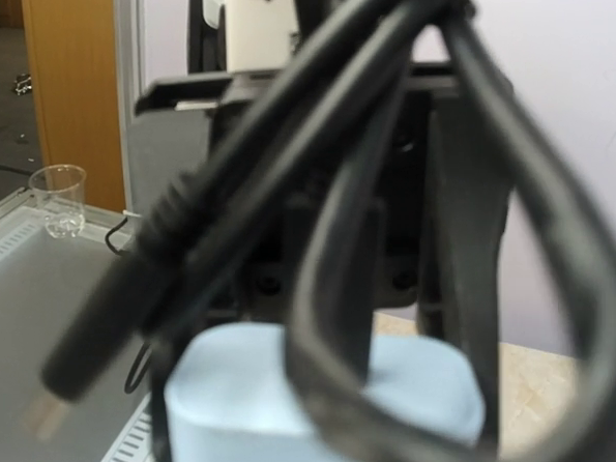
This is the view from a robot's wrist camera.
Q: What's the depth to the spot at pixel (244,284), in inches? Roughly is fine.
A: approximately 6 inches
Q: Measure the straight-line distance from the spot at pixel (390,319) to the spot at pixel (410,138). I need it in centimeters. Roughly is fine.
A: approximately 61 centimeters
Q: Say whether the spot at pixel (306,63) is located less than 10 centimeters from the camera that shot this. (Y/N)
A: Y
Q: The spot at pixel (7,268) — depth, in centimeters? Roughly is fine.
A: approximately 72 centimeters
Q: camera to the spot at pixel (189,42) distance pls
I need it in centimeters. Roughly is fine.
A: approximately 48 centimeters
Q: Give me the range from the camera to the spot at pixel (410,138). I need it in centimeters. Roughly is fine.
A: approximately 12 centimeters
